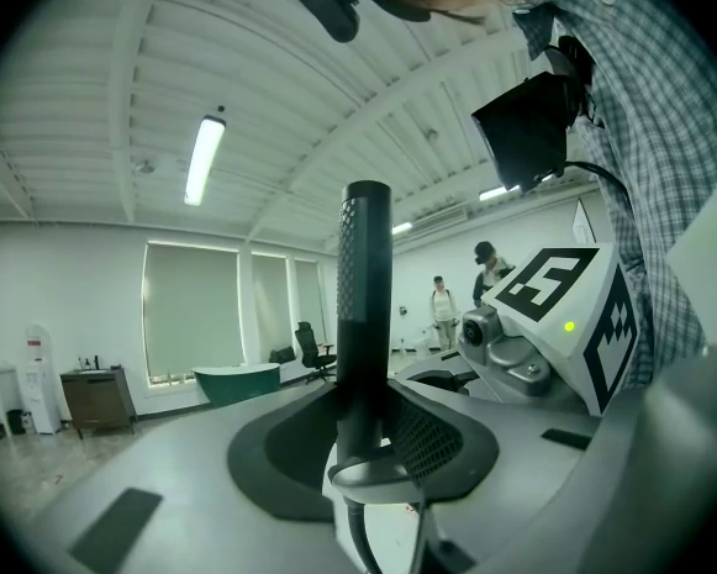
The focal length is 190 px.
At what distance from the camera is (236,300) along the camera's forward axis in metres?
2.865

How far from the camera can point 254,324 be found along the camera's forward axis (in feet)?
9.746

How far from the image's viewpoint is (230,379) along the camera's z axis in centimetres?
189.4

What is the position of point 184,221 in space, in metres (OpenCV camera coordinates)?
(-2.583, -0.981, 2.108)

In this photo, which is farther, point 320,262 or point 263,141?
point 320,262

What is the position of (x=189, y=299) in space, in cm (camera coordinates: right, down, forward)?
(-255.4, 18.5, 226.4)

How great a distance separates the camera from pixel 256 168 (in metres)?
1.769

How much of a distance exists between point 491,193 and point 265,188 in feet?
9.958

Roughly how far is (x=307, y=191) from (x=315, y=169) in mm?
629

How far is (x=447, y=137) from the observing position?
5.416 ft

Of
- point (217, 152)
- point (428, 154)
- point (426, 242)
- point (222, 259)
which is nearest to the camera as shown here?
point (217, 152)

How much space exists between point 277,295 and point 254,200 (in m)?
1.787

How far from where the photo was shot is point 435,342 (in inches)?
153.49

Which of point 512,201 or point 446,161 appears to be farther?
point 512,201

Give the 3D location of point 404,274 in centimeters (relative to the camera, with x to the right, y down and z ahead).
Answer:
(110.4, -29.9, 447.2)

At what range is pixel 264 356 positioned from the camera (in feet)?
9.759

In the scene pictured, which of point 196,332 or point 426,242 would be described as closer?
point 196,332

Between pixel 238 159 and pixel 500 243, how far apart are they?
4.400 meters

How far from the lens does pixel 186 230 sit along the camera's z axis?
2.155m

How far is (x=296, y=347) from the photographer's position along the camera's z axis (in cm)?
345.5

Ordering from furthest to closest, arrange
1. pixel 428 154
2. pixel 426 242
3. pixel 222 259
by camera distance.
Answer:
pixel 426 242, pixel 222 259, pixel 428 154

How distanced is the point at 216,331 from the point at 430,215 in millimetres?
4224

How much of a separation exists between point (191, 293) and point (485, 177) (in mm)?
4623
